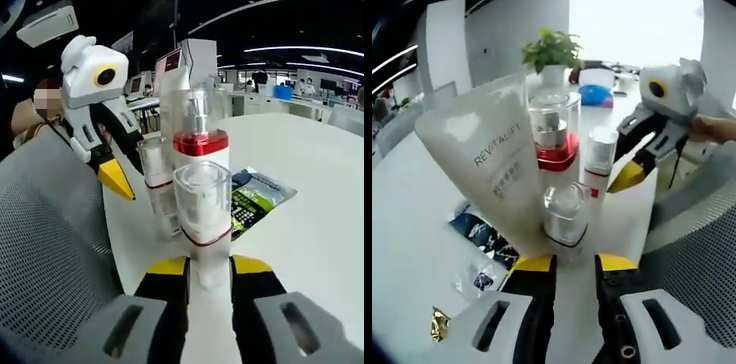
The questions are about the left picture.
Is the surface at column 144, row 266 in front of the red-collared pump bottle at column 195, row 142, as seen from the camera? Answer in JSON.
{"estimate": false}
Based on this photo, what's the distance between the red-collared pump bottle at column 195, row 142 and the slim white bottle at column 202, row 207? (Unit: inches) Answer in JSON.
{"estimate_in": 1.9}
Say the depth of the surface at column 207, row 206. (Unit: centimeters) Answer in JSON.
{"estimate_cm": 8.8}
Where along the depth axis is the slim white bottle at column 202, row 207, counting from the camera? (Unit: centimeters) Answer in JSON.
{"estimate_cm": 8.9}
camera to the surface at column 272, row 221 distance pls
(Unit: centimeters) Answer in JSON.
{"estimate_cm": 19.8}
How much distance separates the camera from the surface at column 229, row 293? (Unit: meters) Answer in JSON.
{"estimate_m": 0.131}
